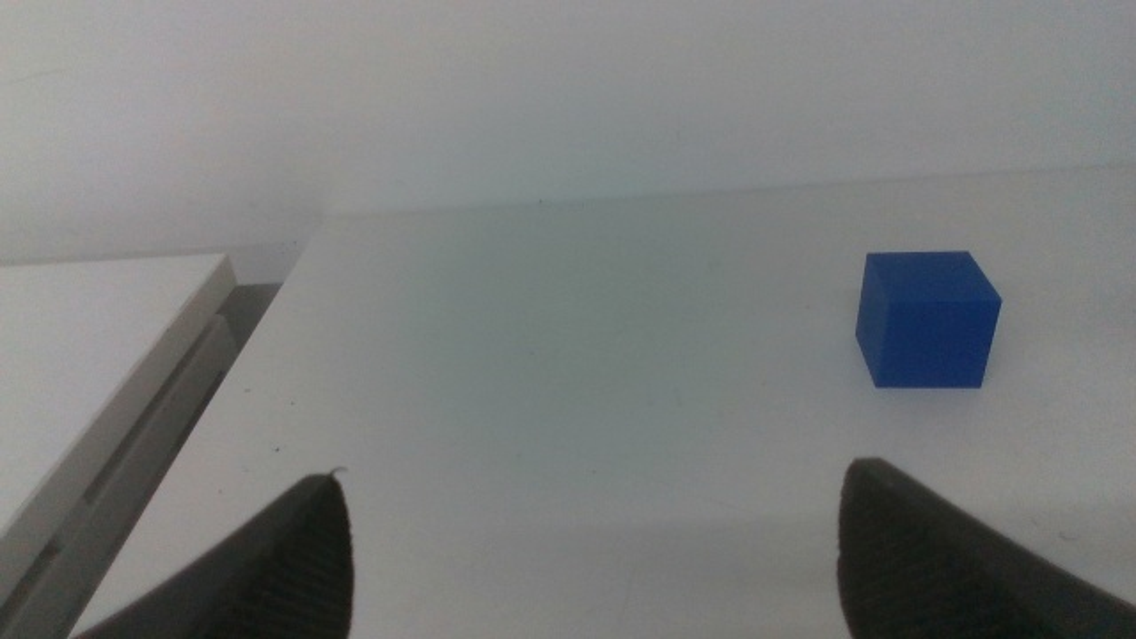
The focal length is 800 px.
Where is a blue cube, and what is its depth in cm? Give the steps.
Pixel: (929, 295)
Edge pixels: (858, 318), (996, 320)
Apparent span = √((996 − 858)² + (320 − 318)²) = 138 px
Actual span ≈ 6.6 cm
Distance = focal length × actual span / apparent span = 800 × 6.6 / 138 = 38.3 cm
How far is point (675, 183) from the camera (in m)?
0.63
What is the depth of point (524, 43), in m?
0.57
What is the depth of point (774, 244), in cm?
54.9
